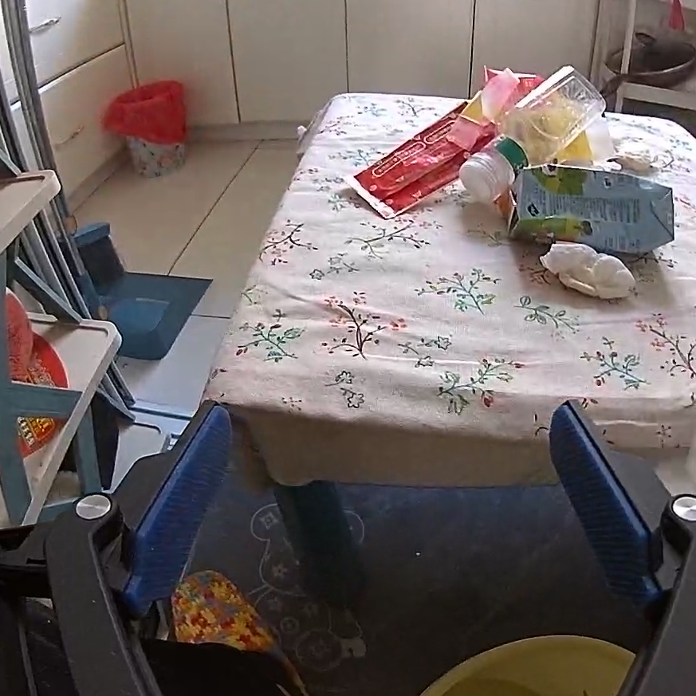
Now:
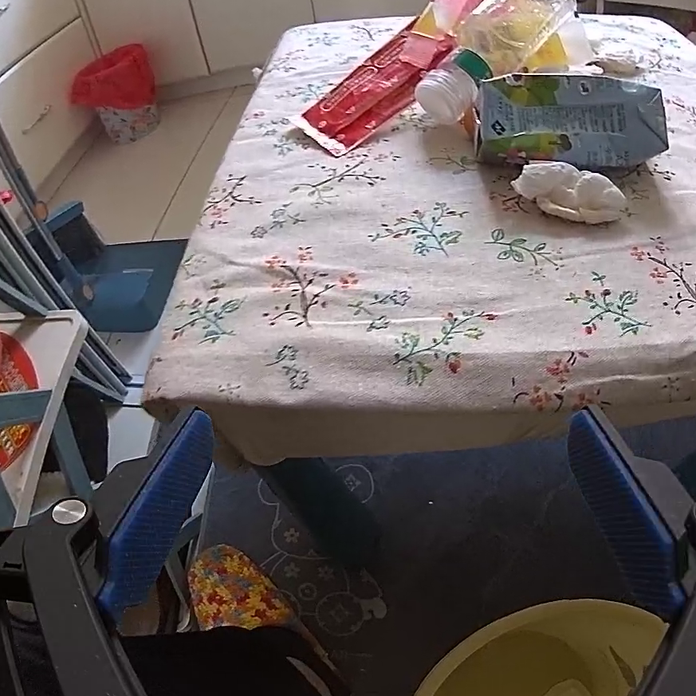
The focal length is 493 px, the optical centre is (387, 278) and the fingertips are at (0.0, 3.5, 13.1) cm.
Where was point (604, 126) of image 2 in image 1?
[621, 216]
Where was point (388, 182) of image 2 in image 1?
[432, 247]
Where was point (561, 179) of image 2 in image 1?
[582, 259]
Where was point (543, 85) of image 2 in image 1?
[573, 177]
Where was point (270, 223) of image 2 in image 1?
[327, 268]
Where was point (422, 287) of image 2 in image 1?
[462, 336]
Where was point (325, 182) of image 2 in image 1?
[376, 239]
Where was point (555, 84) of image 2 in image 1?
[583, 176]
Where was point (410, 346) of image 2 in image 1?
[452, 382]
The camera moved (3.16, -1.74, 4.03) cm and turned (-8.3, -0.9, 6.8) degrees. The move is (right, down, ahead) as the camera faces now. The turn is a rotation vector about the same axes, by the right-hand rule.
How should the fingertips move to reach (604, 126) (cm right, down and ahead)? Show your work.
Same point in image 1: (621, 216)
Lens distortion: large, but it has little effect on this depth
With the camera's turn undone = (621, 216) rotated by (8.3, 0.9, -6.8) degrees = (625, 112)
Disparity in x = 625 - 604 = 21 px
Pixels from centre = 625 - 387 = 238 px
Depth = (focal length * move right - pixels from centre * move ahead) / disparity = (493 * 3.16 - 238 * 4.03) / 21 = (1557.88 - 959.14) / 21 = 598.74 / 21 = 28.5 cm
Right of the camera ≈ 14.1 cm
Down from the camera ≈ -9.8 cm
From the fingertips = (right, down, depth) - fingertips = (14.1, -9.8, 28.5) - (0.0, 3.5, 13.1) = (14.1, -13.3, 15.4) cm
Between the fingers? no
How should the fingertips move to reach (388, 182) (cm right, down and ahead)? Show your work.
Same point in image 1: (432, 247)
Lens distortion: small
With the camera's turn undone = (432, 247) rotated by (8.3, 0.9, -6.8) degrees = (432, 168)
Disparity in x = 432 - 388 = 44 px
Pixels from centre = 432 - 387 = 45 px
Depth = (focal length * move right - pixels from centre * move ahead) / disparity = (493 * 3.16 - 45 * 4.03) / 44 = (1557.88 - 181.35) / 44 = 1376.53 / 44 = 31.3 cm
Right of the camera = (x - centre x) * depth / focal length = (388 - 387) * 31.3 / 493 = 0.1 cm
Down from the camera = (y - centre y) * depth / focal length = (182 - 278) * 31.3 / 493 = -6.1 cm
From the fingertips = (right, down, depth) - fingertips = (0.1, -6.1, 31.3) - (0.0, 3.5, 13.1) = (0.1, -9.6, 18.2) cm
Between the fingers? no
